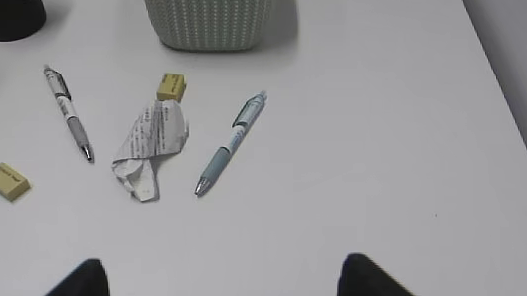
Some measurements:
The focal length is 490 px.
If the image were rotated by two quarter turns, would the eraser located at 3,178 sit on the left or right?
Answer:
Right.
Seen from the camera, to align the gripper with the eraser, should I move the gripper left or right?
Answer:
Left.
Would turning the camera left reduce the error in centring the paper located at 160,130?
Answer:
Yes.
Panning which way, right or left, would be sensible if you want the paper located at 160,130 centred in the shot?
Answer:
Left.
